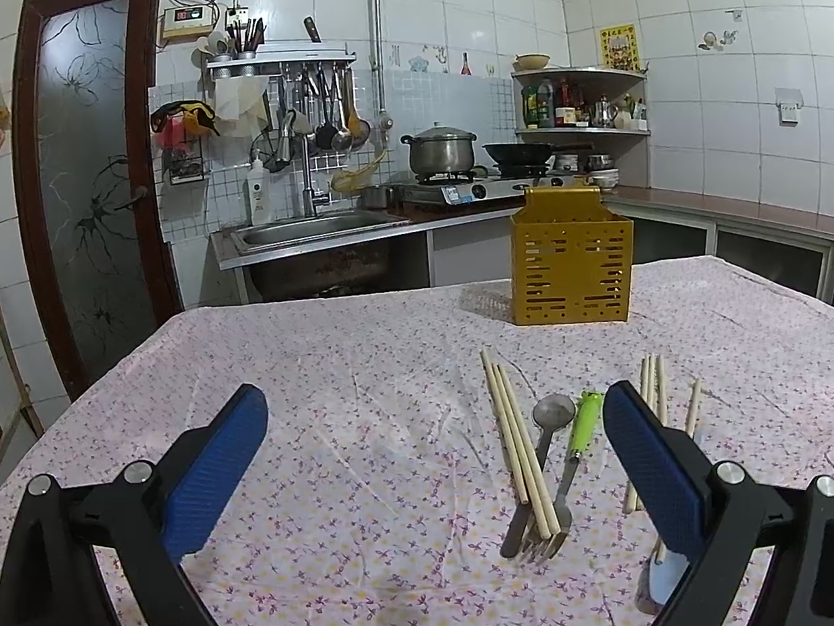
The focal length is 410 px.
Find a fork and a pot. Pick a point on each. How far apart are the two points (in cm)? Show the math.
Fork: at (589, 414), depth: about 30.6 cm
Pot: at (441, 149), depth: about 144.3 cm
Offset in the image plane: about 58.0 cm
Depth offset = 144.3 - 30.6 = 113.7 cm
Distance = sqrt(offset in the image plane^2 + depth offset^2) = sqrt(58.0^2 + 113.7^2) = 127.6 cm
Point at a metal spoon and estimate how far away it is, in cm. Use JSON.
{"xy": [556, 411], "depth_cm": 32.9}
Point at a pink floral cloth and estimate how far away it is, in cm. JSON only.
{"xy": [353, 572], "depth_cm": 18.6}
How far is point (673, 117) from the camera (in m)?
1.798
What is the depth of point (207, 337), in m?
0.514
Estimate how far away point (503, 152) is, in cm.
169.6
